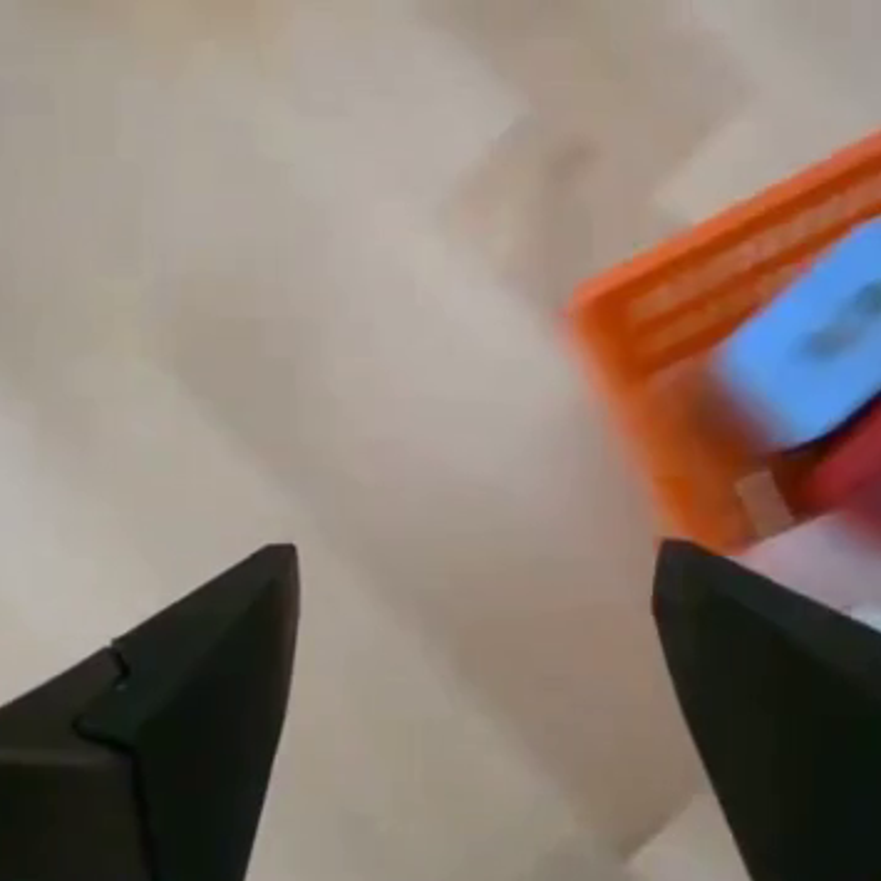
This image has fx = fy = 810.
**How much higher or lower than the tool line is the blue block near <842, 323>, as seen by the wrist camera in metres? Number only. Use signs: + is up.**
0.021

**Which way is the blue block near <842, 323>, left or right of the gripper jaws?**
right

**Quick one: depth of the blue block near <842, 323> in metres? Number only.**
0.165

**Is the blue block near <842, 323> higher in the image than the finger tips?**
yes

